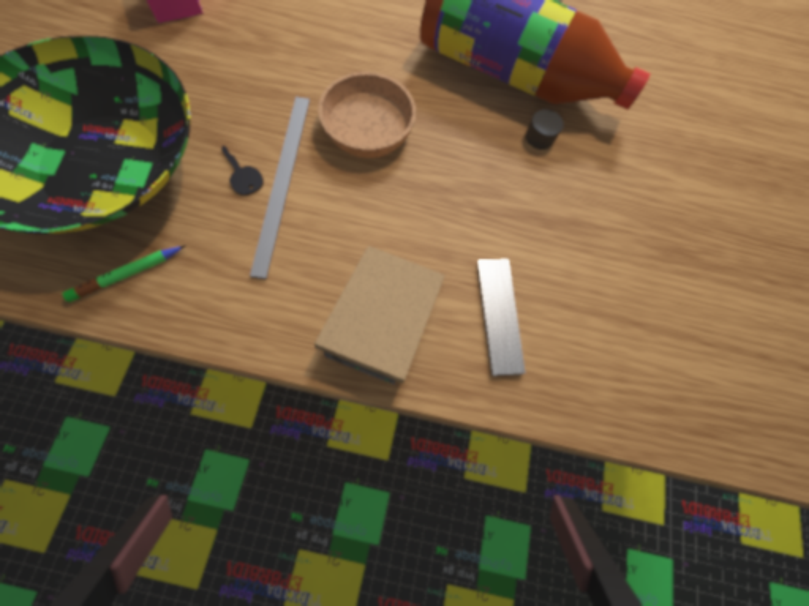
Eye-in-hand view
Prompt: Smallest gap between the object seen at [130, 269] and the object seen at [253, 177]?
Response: 57 mm

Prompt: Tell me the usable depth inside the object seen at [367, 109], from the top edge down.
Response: 15 mm

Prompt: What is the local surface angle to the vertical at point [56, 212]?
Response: 55 deg

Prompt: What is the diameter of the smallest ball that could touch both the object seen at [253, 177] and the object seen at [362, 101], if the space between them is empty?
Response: 62 mm

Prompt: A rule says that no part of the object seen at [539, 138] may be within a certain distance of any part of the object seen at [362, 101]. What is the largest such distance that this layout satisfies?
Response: 99 mm

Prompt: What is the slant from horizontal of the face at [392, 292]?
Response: 13 deg

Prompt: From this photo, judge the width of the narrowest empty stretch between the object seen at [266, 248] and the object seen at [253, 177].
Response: 9 mm

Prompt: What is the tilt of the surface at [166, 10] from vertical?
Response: 0 deg

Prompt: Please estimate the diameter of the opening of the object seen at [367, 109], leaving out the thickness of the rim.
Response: 74 mm

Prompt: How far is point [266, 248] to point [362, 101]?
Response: 159 mm

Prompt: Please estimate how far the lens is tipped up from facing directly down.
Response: 19 deg

